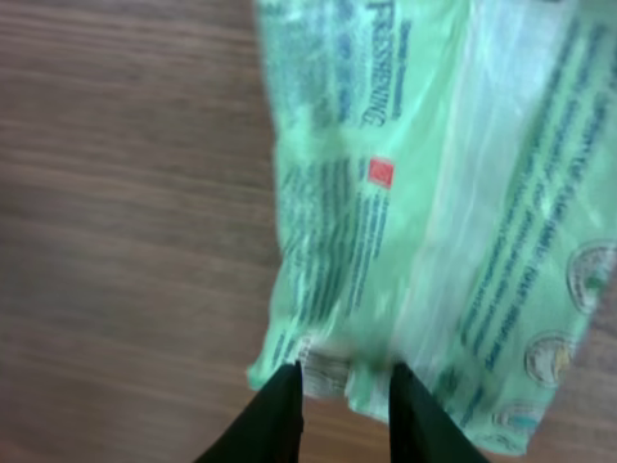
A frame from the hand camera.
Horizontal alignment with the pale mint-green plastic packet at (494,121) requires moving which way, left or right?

Right.

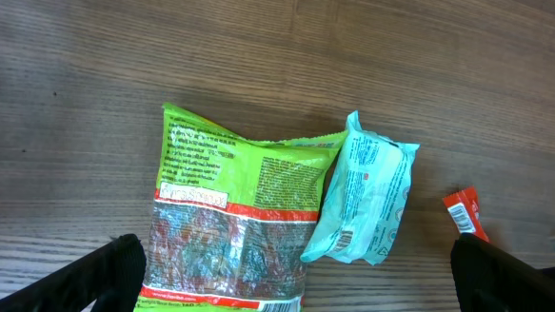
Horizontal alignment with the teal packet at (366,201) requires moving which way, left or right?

Right.

